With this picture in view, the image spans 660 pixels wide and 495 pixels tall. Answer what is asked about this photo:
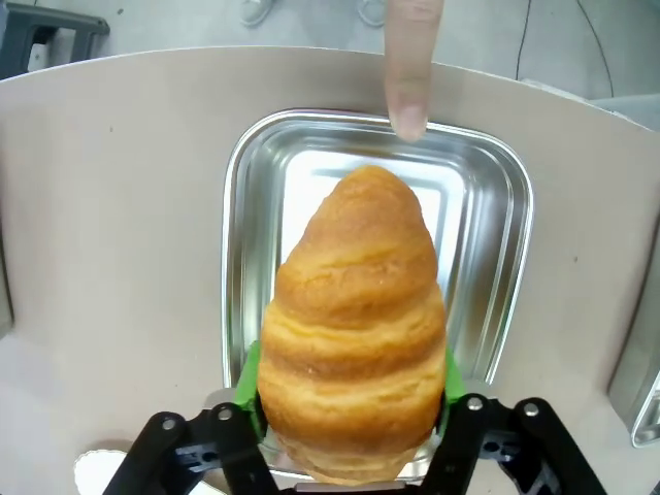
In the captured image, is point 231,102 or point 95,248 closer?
point 231,102

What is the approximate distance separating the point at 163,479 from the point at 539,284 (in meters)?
0.214

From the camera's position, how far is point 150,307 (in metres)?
0.215

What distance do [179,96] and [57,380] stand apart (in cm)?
25.1

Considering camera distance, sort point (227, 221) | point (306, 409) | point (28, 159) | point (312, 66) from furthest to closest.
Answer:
point (28, 159) > point (312, 66) > point (227, 221) > point (306, 409)

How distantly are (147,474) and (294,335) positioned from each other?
0.053 metres

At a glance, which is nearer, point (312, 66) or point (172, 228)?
point (312, 66)

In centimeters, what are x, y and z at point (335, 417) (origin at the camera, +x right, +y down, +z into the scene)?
(0.1, 4.2, 9.1)

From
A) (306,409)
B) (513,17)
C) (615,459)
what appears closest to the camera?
(306,409)

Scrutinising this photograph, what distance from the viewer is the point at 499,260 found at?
16.0 centimetres

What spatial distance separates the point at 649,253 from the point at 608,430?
0.520ft

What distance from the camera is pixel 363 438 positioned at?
91 mm

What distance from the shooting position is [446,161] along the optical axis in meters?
0.177

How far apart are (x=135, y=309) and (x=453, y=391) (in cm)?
19.8

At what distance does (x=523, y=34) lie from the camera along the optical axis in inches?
32.92

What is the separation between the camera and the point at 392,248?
95 millimetres

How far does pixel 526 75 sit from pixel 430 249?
3.487 ft

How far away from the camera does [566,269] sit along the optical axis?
0.649ft

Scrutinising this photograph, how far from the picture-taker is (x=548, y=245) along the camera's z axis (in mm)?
195

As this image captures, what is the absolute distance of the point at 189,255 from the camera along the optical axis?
8.03 inches

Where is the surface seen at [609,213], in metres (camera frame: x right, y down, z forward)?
(0.176, -0.026, 0.187)

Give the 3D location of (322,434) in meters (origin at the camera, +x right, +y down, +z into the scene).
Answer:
(-0.002, 0.048, 0.092)
